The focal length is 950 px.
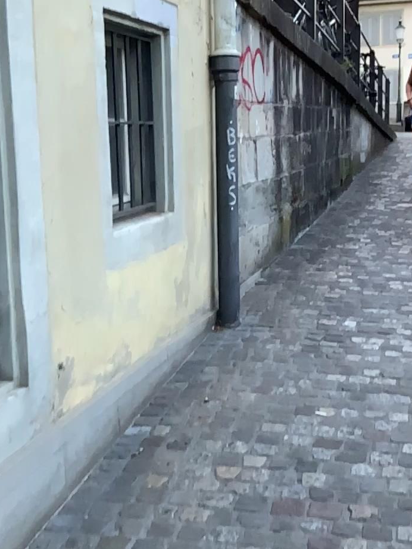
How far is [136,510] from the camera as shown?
2.93 m

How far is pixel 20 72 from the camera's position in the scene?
109 inches

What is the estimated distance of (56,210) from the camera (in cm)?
301

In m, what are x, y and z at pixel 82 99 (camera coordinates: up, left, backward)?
(0.58, 0.41, -3.21)

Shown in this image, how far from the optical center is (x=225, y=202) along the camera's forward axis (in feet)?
16.1

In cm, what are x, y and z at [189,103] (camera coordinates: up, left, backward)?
(79, 7, -445)

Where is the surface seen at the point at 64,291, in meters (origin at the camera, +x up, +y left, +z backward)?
(-0.05, 0.45, -3.09)

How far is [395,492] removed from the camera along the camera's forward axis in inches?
118

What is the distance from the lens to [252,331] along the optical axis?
4.80 m

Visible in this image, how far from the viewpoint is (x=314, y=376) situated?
4120 millimetres

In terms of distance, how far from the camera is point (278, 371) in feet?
13.8

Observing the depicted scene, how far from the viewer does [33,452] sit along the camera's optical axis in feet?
9.42
